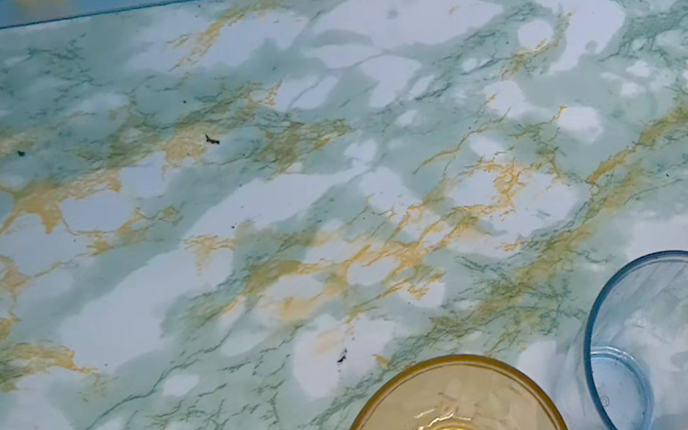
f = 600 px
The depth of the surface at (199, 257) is 398mm.
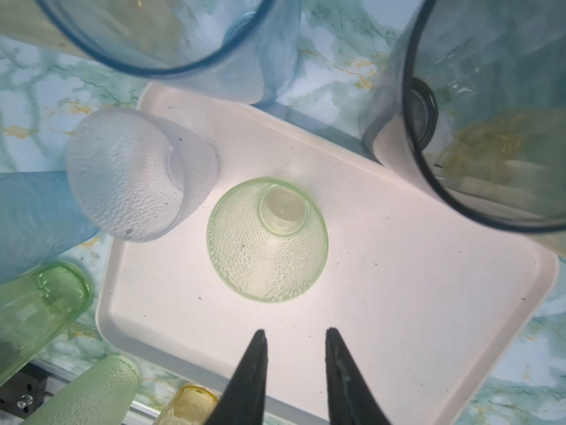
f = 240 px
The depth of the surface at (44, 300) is 239mm.
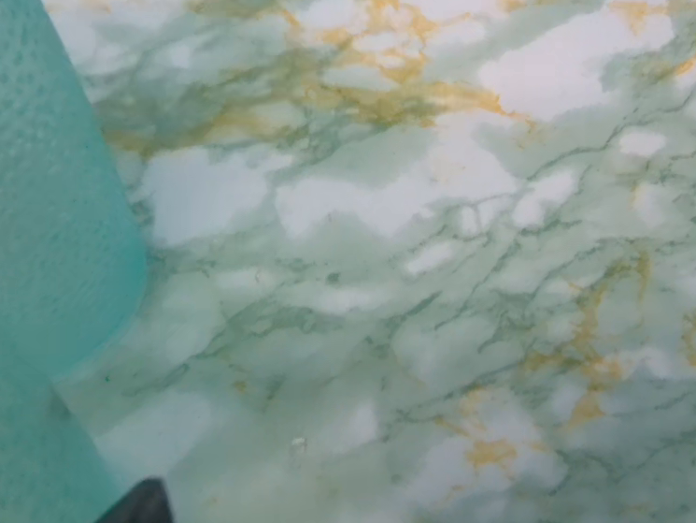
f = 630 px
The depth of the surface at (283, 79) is 263mm.
